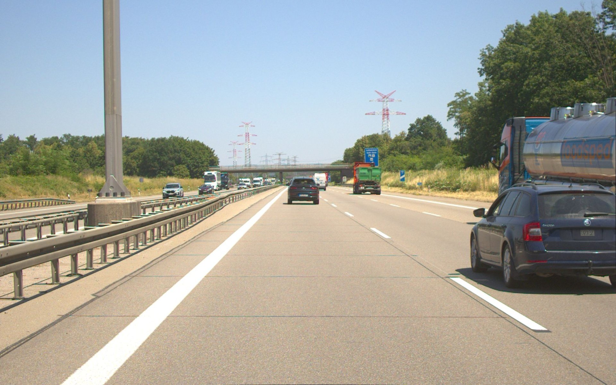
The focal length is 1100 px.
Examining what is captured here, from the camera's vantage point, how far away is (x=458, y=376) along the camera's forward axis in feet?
28.1

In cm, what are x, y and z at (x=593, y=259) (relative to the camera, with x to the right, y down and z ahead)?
(344, 84, 1315)

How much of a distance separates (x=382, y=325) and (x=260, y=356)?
2333mm

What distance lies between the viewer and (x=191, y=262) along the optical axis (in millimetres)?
19804

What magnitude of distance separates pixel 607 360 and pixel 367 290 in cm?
594

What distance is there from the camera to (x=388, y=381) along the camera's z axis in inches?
325

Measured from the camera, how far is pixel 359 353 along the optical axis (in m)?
9.69

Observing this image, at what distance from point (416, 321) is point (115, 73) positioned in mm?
16707

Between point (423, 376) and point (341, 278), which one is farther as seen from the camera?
point (341, 278)

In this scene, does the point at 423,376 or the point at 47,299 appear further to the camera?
the point at 47,299

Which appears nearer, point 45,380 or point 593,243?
point 45,380

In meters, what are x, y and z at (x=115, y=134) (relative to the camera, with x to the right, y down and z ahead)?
(-4.66, -1.31, 26.85)

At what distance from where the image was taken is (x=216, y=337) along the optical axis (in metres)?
10.5

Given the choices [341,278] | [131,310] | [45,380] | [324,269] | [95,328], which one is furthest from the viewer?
[324,269]

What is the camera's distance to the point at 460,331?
1113 centimetres

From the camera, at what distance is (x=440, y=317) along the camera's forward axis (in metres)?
12.2

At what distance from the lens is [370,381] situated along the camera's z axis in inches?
325

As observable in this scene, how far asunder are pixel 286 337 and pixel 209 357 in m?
1.41

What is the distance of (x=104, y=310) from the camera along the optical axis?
1260 centimetres

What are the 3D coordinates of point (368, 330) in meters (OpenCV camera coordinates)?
(0.63, 1.42, 11.07)

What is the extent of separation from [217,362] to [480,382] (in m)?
2.21

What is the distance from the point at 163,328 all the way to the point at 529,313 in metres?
4.31

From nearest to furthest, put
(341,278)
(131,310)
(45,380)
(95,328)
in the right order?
(45,380) → (95,328) → (131,310) → (341,278)
